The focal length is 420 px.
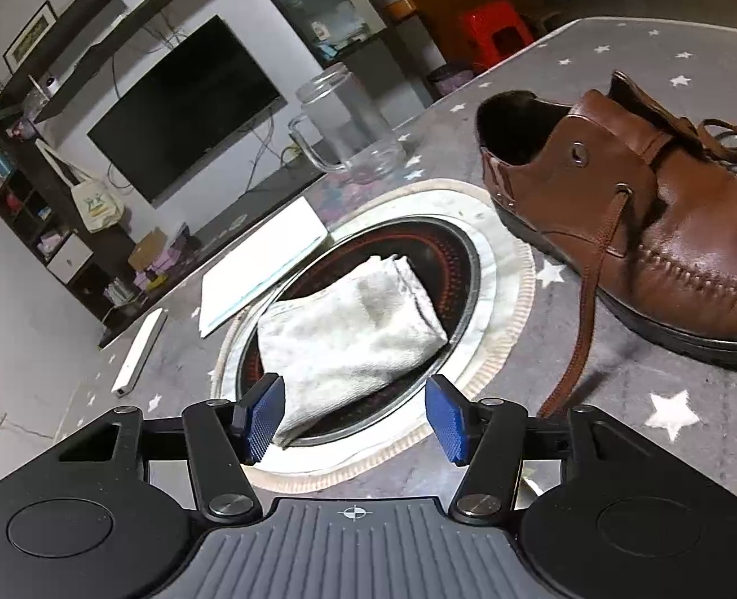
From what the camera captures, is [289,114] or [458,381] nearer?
[458,381]

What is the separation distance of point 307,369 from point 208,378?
0.14 metres

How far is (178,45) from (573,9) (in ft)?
10.02

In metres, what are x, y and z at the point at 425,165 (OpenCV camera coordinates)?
(0.064, -0.148, 0.449)

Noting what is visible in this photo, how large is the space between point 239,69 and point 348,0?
719mm

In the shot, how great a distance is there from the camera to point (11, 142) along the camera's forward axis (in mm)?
1593

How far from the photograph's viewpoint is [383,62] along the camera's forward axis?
78.81 inches

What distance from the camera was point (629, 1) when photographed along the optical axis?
7.151ft

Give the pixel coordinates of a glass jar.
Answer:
(346, 120)

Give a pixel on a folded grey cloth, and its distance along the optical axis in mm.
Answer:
(352, 329), 305 mm

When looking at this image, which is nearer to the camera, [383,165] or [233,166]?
[383,165]

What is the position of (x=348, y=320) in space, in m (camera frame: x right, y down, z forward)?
(-0.014, 0.015, 0.311)

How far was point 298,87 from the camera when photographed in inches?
81.83

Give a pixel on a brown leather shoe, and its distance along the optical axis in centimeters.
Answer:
[656, 245], 15.6 centimeters

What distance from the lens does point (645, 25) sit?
0.41 m

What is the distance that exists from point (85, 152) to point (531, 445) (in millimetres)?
2665

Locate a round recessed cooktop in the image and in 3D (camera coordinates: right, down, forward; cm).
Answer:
(476, 273), at (7.6, -1.8, 29.1)

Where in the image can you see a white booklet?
(261, 256)

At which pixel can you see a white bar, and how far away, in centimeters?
(140, 357), 50.5 centimeters

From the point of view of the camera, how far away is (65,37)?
1.48 m

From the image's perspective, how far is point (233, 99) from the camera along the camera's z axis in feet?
6.66

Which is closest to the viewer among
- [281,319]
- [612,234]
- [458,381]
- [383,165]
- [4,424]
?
[612,234]

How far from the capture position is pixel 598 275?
0.17m
